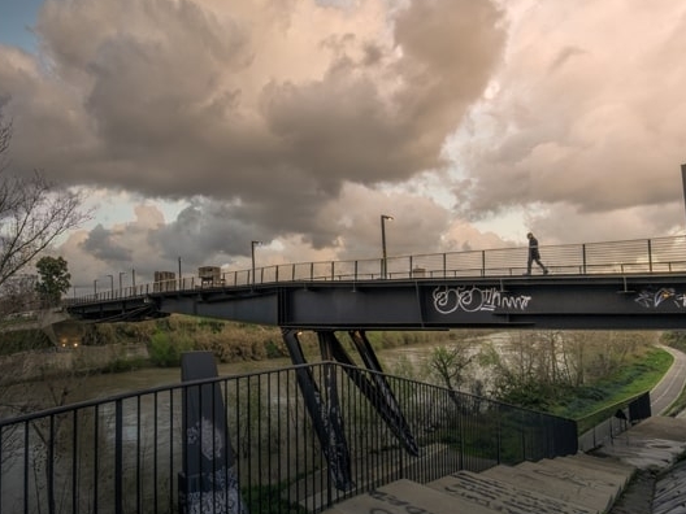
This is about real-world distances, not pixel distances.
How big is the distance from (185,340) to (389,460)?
36.9m

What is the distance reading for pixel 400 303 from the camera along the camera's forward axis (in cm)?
1778

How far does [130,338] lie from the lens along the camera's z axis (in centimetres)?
4929

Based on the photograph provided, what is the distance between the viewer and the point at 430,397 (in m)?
9.05

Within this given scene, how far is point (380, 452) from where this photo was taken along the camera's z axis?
9042 mm

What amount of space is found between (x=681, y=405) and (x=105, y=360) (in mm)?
33824

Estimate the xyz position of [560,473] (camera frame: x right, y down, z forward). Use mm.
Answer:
(4484, 4622, 12792)

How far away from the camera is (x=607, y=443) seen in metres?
22.8

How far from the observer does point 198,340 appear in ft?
141

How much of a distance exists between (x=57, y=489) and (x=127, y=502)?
5.96 ft

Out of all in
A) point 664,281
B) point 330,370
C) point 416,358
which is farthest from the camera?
point 416,358

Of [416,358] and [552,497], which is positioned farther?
[416,358]

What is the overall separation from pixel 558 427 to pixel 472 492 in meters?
11.1

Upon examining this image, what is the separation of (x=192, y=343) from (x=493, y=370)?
22.7 meters

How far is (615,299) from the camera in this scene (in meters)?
15.7

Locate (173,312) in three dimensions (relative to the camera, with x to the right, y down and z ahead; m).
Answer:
(-9.32, 3.00, 27.87)

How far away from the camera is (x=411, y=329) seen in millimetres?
18181

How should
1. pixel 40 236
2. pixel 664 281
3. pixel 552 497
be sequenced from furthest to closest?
pixel 664 281, pixel 40 236, pixel 552 497

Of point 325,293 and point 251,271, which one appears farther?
point 251,271

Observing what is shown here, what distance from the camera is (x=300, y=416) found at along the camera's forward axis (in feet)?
77.8

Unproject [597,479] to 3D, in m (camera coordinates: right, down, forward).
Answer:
(5.28, 4.78, 13.00)

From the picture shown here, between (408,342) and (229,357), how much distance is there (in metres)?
23.2
